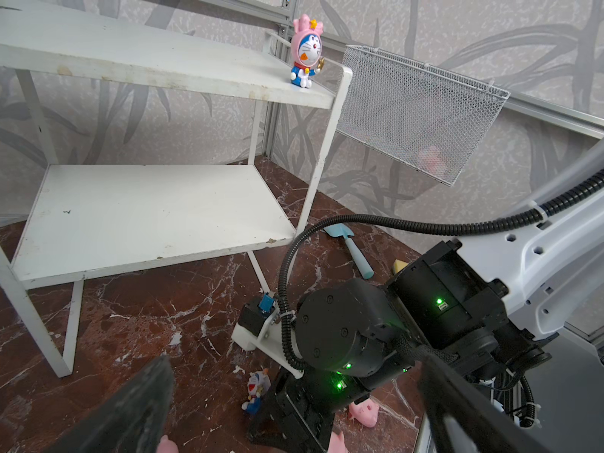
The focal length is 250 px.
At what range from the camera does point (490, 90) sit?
0.527m

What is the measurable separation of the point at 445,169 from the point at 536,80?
8.68 inches

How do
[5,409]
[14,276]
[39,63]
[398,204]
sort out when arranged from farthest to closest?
[398,204], [5,409], [14,276], [39,63]

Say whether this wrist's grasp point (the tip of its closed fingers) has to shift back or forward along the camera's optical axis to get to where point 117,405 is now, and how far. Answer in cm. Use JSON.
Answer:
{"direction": "back", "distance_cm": 2.6}

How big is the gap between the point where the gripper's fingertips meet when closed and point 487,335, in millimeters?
180

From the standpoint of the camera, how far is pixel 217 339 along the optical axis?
387mm

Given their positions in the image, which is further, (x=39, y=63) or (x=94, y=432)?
(x=39, y=63)

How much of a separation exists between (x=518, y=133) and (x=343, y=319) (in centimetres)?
62.5

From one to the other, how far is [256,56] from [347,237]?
0.434m

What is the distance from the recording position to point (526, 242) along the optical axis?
19.2 cm

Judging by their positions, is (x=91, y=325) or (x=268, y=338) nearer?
(x=268, y=338)

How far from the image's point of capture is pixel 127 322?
0.370m

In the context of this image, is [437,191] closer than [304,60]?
No

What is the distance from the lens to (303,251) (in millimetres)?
582

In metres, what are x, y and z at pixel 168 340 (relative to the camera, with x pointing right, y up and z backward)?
(-0.196, -0.156, -0.367)

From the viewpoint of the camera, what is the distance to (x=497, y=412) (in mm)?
67

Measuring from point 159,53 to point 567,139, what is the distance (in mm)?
718

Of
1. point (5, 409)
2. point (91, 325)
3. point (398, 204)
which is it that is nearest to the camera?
point (5, 409)

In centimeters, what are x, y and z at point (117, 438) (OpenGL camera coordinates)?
(-4.9, -5.3, -6.7)

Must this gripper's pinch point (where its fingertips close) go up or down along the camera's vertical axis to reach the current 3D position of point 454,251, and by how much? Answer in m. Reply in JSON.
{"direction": "up", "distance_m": 0.031}

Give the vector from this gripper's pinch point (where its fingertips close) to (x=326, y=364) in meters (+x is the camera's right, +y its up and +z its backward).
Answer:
(0.020, -0.041, -0.088)

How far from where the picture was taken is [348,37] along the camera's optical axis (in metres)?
0.685

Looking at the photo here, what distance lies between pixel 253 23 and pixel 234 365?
77.1 cm

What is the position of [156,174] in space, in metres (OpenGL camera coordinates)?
(-0.220, 0.073, -0.379)

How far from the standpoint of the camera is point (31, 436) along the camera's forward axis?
0.261 meters

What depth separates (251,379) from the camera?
0.357m

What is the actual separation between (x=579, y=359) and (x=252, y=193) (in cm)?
73.6
